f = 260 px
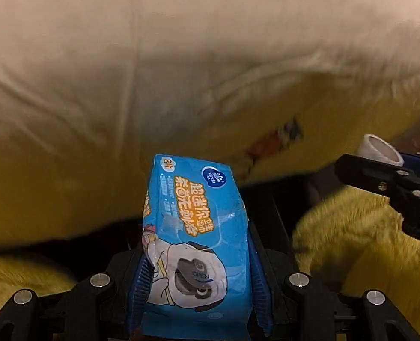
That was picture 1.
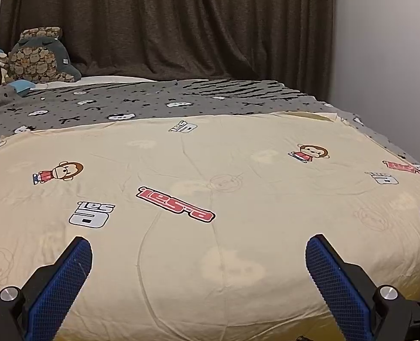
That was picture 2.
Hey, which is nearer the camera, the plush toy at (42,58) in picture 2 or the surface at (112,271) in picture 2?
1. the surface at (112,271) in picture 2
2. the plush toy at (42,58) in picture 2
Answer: 1.
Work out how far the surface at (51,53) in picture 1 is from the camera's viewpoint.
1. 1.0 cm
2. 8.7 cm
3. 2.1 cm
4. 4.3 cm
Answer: 2.
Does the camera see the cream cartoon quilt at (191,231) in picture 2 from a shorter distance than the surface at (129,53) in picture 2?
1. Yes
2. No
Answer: 1.
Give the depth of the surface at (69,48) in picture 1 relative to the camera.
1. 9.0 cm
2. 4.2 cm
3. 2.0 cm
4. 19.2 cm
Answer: 1.
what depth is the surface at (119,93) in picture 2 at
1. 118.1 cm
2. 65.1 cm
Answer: 1.
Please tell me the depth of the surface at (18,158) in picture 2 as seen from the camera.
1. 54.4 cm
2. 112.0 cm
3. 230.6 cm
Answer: 1.
